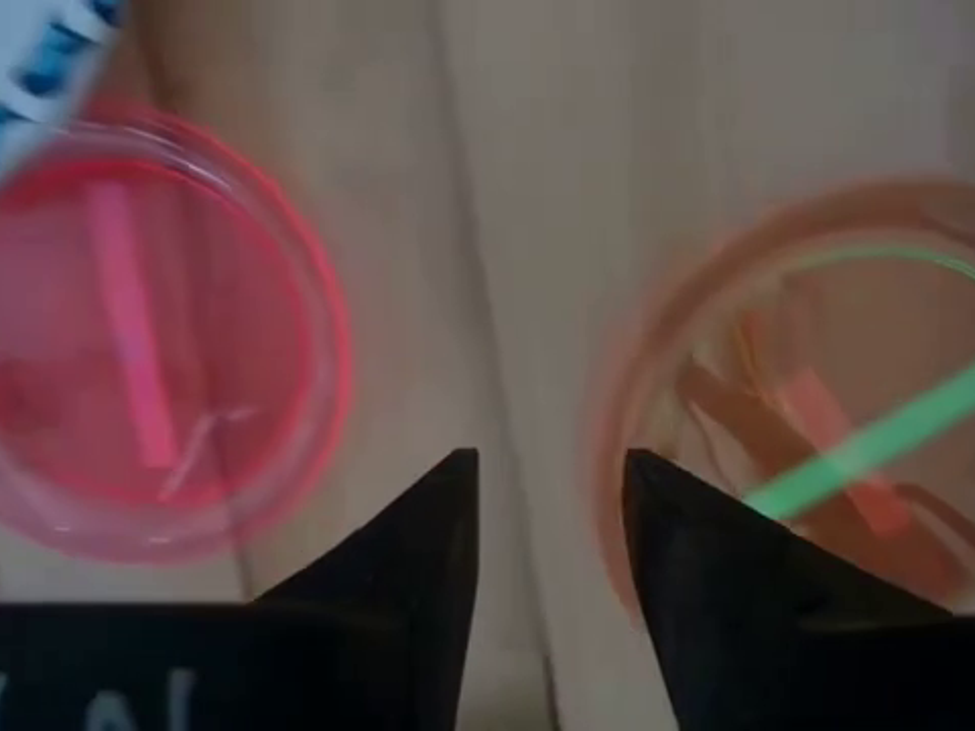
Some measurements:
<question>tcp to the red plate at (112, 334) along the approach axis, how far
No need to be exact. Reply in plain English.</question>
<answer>The red plate at (112, 334) lies ahead of the gripper tips, along the gripper axis, by 12 cm.</answer>
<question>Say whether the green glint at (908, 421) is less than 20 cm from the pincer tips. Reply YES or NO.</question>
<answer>YES</answer>
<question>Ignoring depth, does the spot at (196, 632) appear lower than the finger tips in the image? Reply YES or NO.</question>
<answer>YES.</answer>
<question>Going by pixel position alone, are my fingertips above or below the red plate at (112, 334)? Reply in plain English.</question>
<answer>In the camera image, the fingertips are below the red plate at (112, 334).</answer>
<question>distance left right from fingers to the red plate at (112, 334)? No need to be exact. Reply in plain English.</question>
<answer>The off-center distance of the red plate at (112, 334) from the gripper centerline is 14 cm to the left.</answer>
